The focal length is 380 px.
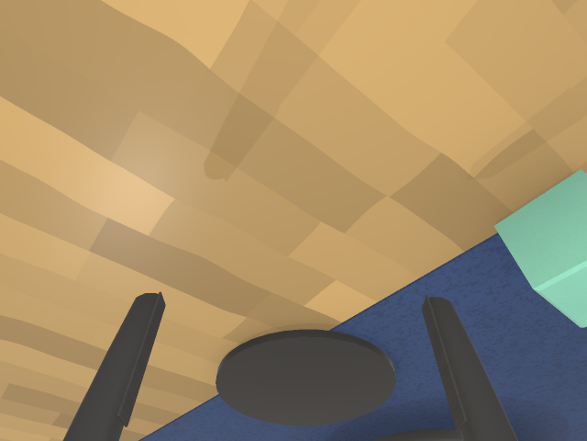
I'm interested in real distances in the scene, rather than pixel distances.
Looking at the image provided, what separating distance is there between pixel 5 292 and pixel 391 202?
0.533ft

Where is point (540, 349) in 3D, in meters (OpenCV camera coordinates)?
(0.122, 0.064, 0.189)

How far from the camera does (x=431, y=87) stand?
0.348 ft

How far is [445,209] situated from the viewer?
5.26 inches

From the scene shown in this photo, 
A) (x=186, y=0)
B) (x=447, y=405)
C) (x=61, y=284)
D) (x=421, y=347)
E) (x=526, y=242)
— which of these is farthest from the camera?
(x=447, y=405)

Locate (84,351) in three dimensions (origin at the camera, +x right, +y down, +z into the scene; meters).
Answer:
(-0.104, 0.065, 0.191)

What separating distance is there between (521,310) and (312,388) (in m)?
0.11

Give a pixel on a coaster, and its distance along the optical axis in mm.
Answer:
(305, 378), 198 mm

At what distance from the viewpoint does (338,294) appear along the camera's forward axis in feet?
0.54

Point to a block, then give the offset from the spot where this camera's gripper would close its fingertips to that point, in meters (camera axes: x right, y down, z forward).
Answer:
(554, 245), offset (0.079, -0.016, 0.003)

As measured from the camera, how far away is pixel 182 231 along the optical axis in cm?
14.0

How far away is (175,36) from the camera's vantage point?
0.10 metres

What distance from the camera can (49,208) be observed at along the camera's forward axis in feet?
0.44

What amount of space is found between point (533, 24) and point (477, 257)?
0.08m

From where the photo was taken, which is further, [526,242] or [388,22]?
[526,242]

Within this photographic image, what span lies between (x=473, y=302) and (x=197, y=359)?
13.5cm

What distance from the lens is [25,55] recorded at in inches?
3.96

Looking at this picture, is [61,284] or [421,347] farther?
[421,347]

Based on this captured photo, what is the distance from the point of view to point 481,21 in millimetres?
96
